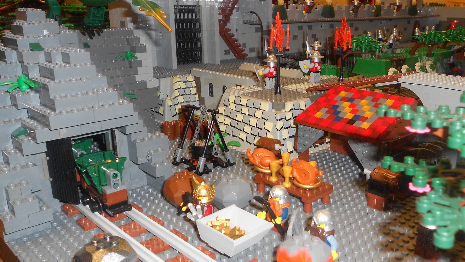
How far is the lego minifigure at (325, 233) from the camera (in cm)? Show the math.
Endpoints: (325, 208), (333, 259)
True size ≈ 3.4 cm
Size in the image = sqrt((333 - 325)^2 + (259 - 208)^2) = 52 px
Focal length ≈ 430 px
Distance = focal length * true size / size in the image = 430 * 3.4 / 52 = 28.1 cm
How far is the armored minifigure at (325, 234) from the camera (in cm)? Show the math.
Endpoints: (325, 208), (333, 260)
True size ≈ 3.4 cm
Size in the image = sqrt((333 - 325)^2 + (260 - 208)^2) = 53 px
Distance = focal length * true size / size in the image = 430 * 3.4 / 53 = 27.6 cm
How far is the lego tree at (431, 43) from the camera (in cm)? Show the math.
Endpoints: (412, 47), (445, 47)
True size ≈ 7.4 cm
Size in the image = 445 - 412 = 33 px
Distance = focal length * true size / size in the image = 430 * 7.4 / 33 = 96.4 cm
